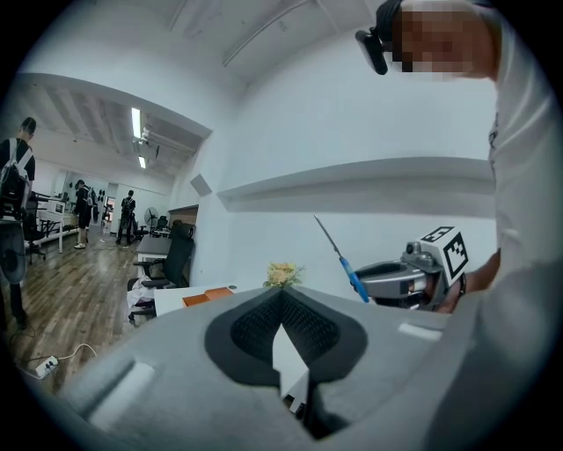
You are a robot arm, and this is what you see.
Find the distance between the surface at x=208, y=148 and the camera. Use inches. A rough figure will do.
42
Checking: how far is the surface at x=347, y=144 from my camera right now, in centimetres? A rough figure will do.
45
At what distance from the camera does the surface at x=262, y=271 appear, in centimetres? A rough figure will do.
85
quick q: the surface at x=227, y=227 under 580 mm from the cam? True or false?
False.
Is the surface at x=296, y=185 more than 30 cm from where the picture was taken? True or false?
True.
